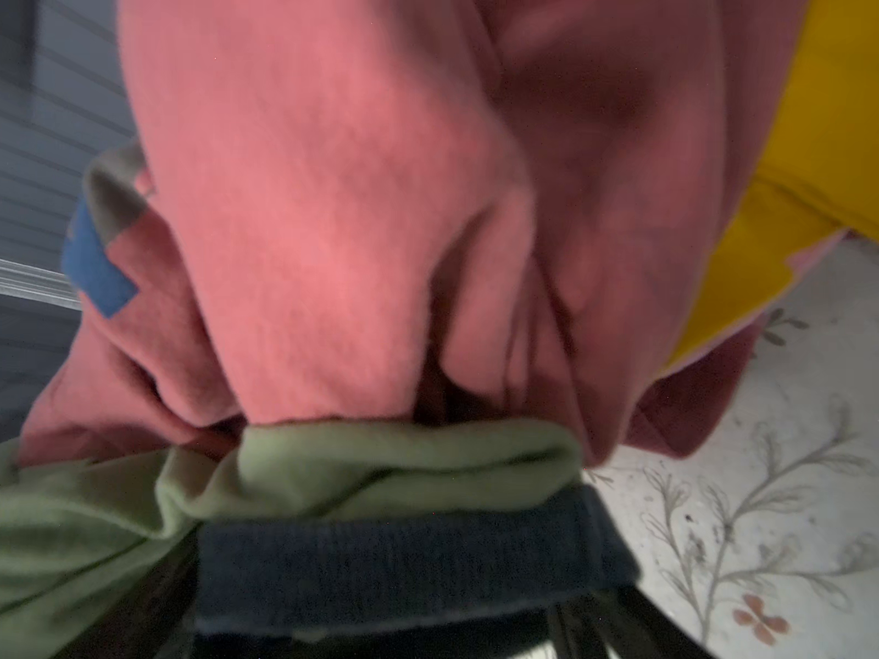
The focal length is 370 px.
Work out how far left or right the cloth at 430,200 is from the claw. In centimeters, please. right: 0.7
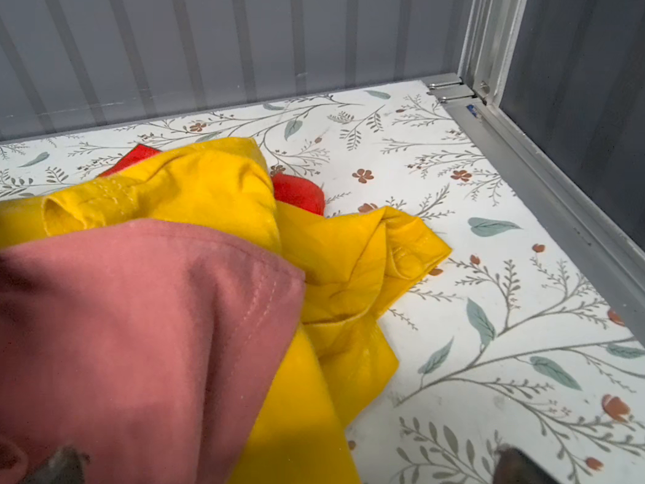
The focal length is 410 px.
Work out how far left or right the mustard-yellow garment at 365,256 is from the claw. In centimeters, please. right: 4.6
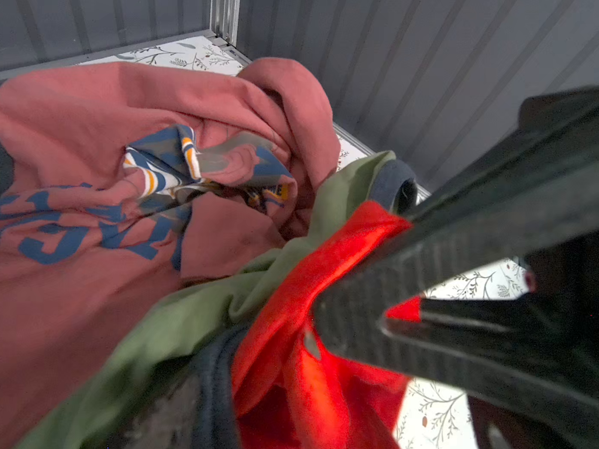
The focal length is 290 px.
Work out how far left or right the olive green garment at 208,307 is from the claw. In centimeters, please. left: 4.7
